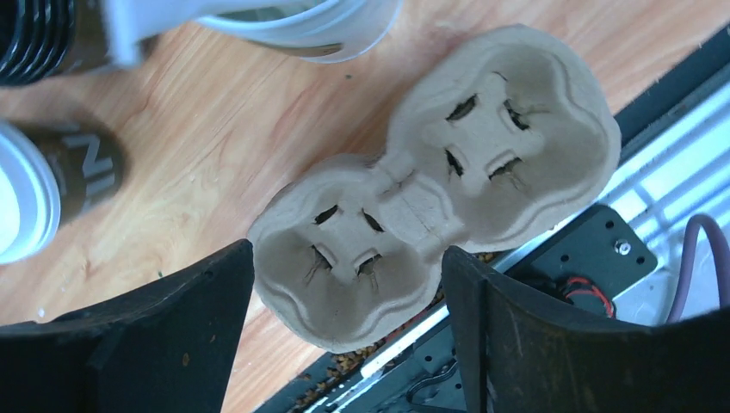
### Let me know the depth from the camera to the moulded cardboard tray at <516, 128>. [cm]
From where the picture was taken, the moulded cardboard tray at <516, 128> is about 22.2 centimetres away.

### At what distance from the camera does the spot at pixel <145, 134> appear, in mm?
The estimated depth of the spot at pixel <145, 134> from the camera is 287 millimetres.

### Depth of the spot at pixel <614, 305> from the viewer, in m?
In camera coordinates, the spot at pixel <614, 305> has a depth of 0.296 metres.

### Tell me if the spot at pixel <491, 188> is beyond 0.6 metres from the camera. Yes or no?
No.

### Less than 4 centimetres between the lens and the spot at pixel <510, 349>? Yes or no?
No.

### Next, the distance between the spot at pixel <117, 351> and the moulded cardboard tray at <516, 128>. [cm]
The spot at pixel <117, 351> and the moulded cardboard tray at <516, 128> are 22.0 centimetres apart.

